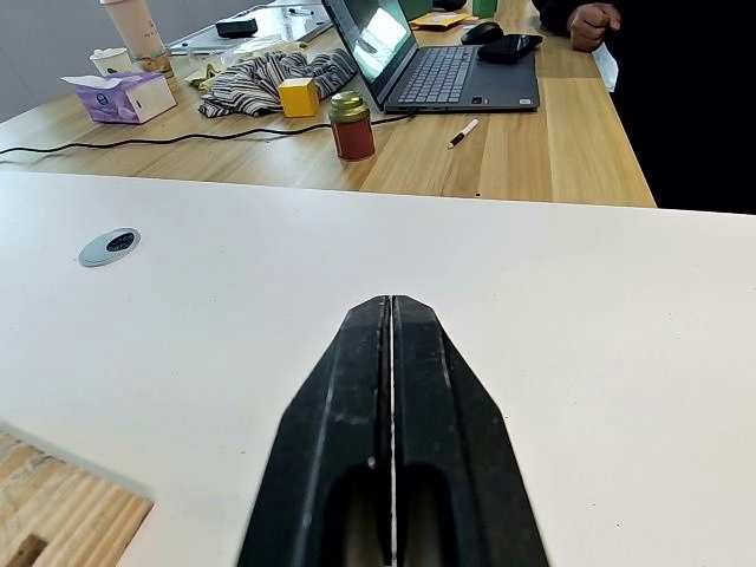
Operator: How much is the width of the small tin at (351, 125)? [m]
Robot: roughly 0.052 metres
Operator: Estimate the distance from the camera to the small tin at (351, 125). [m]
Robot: Looks like 0.470 metres.
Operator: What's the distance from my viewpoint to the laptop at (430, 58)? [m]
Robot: Roughly 0.743 metres.
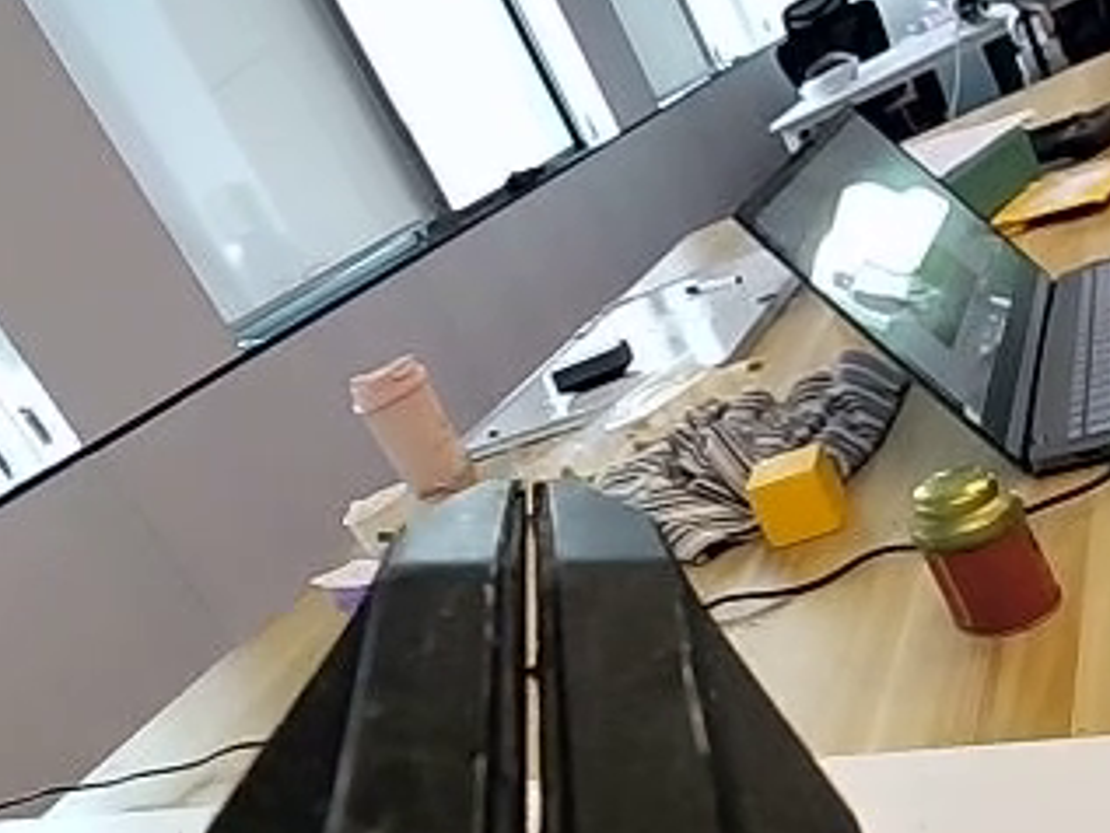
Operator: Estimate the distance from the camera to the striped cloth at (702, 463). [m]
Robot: Looks like 0.850 metres.
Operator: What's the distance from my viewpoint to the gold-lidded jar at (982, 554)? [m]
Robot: Roughly 0.519 metres.
